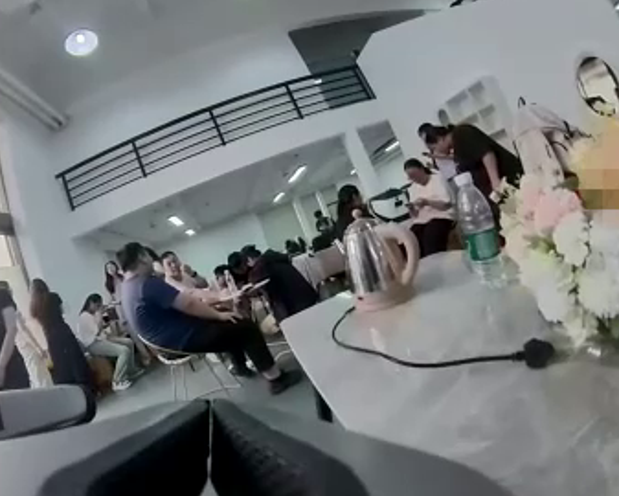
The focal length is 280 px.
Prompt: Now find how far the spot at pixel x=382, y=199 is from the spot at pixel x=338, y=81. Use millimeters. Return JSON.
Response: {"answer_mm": 2577}

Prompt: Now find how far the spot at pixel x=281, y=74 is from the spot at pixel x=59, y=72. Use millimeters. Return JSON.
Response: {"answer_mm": 3964}

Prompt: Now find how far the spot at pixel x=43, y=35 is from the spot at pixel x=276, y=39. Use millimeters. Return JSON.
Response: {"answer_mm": 4062}

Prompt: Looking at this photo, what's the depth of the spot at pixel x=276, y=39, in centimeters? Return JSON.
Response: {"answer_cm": 473.1}

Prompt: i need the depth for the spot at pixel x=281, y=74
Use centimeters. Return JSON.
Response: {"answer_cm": 474.0}

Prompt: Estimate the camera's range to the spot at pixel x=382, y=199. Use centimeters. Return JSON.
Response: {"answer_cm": 411.4}

